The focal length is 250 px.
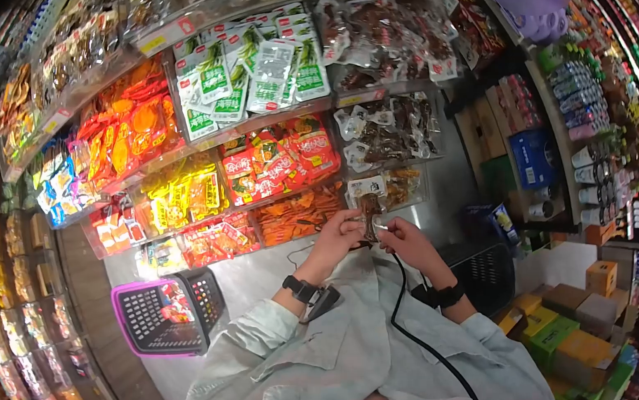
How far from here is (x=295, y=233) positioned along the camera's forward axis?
829 millimetres

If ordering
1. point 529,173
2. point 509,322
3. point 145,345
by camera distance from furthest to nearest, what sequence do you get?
1. point 509,322
2. point 145,345
3. point 529,173

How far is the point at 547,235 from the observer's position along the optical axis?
3.573ft

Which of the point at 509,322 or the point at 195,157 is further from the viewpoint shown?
the point at 509,322

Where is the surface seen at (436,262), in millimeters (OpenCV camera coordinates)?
(216, 112, 422)

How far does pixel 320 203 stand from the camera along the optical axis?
0.833m

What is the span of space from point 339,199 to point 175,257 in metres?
0.646

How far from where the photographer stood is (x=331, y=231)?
1.561 feet

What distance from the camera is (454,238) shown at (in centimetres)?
139.1

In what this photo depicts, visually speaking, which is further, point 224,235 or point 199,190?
point 224,235

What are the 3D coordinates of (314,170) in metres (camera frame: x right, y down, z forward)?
(-0.012, -0.074, 0.644)

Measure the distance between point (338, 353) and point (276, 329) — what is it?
0.155 m

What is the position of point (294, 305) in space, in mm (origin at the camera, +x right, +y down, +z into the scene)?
(-44, 183, 415)

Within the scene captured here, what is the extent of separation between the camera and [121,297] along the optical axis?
3.199 ft

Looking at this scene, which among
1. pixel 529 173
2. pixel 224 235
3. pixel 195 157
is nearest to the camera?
pixel 195 157

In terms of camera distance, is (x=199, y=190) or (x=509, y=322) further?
(x=509, y=322)

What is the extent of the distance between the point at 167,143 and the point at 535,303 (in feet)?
6.761

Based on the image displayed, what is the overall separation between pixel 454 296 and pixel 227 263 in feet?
4.437

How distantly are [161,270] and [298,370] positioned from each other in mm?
824

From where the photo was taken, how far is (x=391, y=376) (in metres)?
0.208

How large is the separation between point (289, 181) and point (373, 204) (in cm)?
23.6

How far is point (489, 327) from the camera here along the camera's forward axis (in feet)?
1.108

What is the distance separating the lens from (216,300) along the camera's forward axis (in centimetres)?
131.6
